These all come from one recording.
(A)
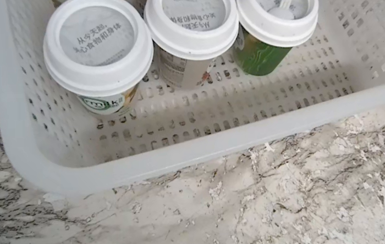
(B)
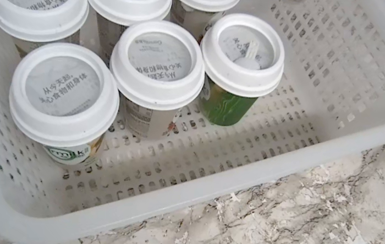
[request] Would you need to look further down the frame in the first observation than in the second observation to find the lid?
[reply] no
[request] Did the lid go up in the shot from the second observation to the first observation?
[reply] yes
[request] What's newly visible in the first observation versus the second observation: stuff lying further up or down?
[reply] down
